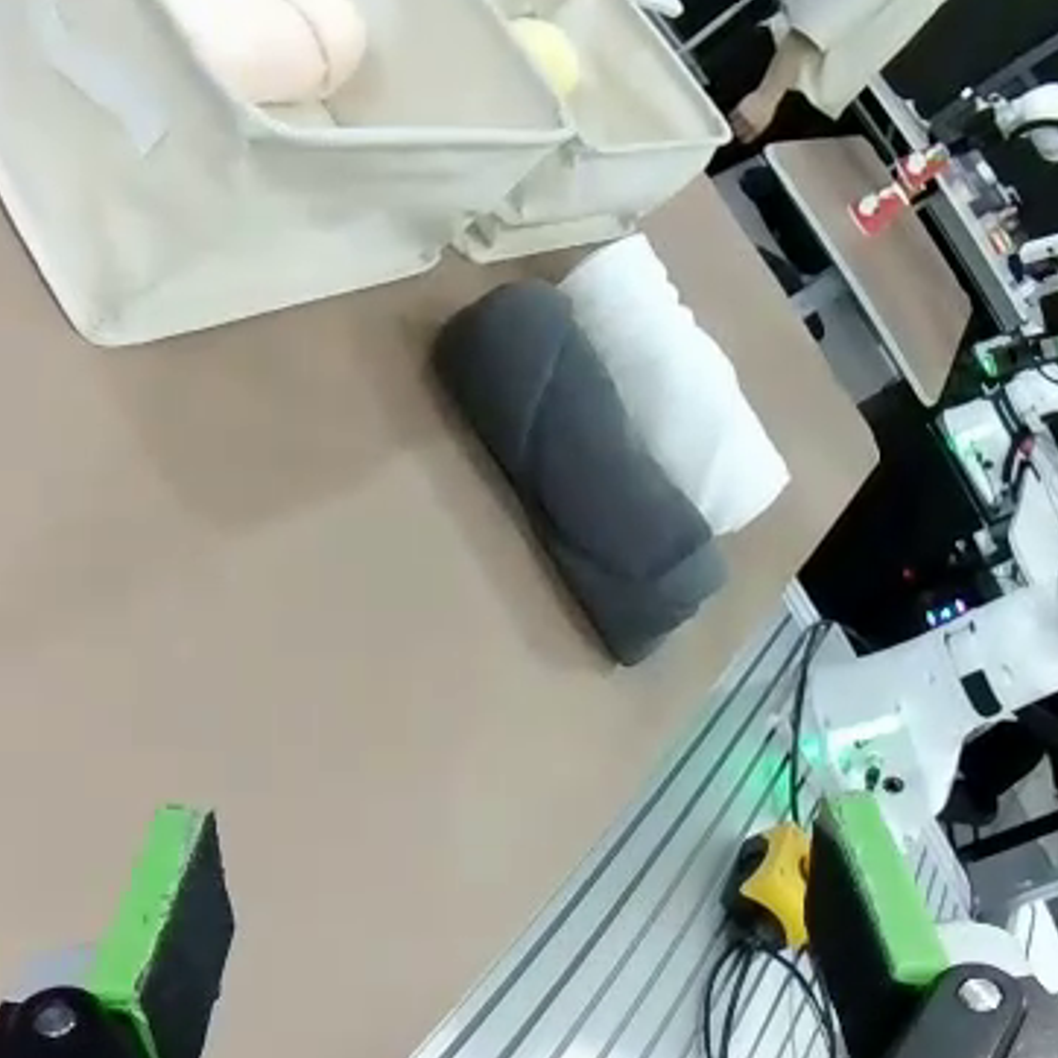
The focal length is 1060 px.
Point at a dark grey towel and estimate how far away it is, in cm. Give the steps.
Location: (632, 547)
Endpoints: (480, 302), (679, 622)
Size in the image = √((679 - 480)² + (622 - 302)²) = 377 px
True size ≈ 20.5 cm
Distance from the camera = focal length × true size / size in the image = 1060 × 20.5 / 377 = 57.6 cm
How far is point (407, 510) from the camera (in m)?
0.532
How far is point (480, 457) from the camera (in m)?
0.598
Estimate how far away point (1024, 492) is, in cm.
207.1
